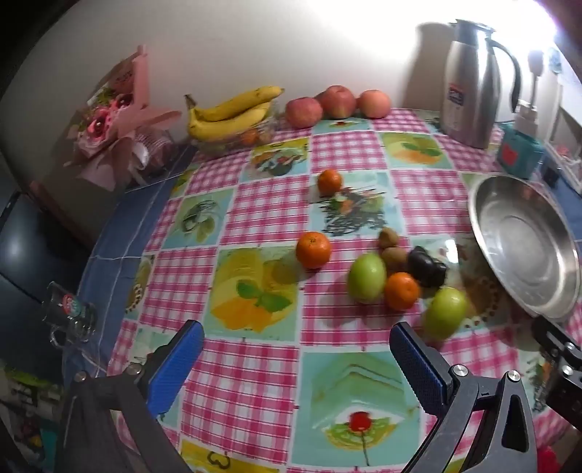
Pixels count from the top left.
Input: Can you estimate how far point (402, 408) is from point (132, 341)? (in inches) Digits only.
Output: 13.9
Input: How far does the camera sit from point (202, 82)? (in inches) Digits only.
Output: 15.2
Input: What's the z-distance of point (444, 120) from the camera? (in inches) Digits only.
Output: 12.5
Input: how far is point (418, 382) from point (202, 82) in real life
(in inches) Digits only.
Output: 24.9
